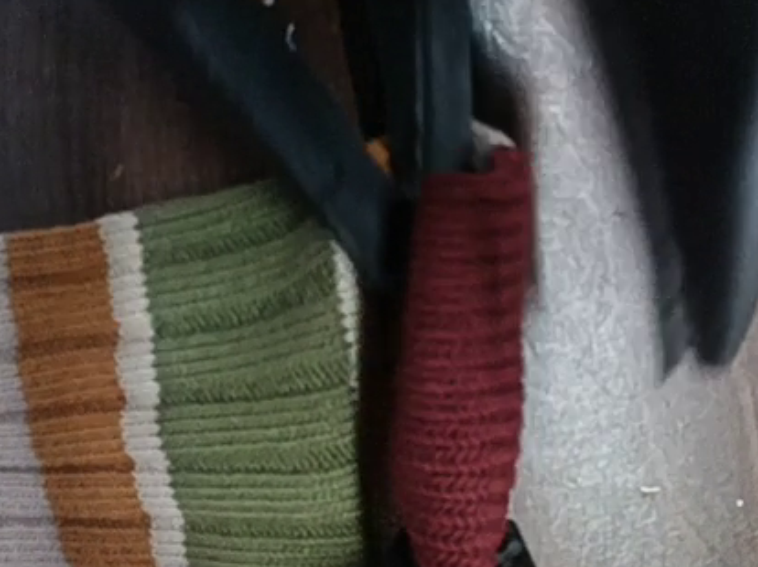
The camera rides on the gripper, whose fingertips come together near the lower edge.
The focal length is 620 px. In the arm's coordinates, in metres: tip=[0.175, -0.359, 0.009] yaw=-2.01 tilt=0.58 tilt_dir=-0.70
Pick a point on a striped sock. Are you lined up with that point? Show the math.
Striped sock: pixel (198, 412)
Spot straight below the gripper: (457, 547)
Gap right in the picture ≈ -0.042 m
Gap up in the picture ≈ 0.023 m
Picture right, in the arm's axes = (cos(yaw), sin(yaw)) = (cos(-2.01), sin(-2.01)) = (-0.425, -0.905)
Picture up, in the arm's axes = (-sin(yaw), cos(yaw)) = (0.905, -0.425)
Move = gap right * picture right + gap up * picture up = -0.042 * (-0.425, -0.905) + 0.023 * (0.905, -0.425) = (0.039, 0.028) m
New position = tip + move = (0.175, -0.359) + (0.039, 0.028) = (0.214, -0.331) m
Distance to move = sqrt(0.039^2 + 0.028^2) = 0.048 m
Lined up (within 0.02 m)? 0.048 >= 0.02, so no
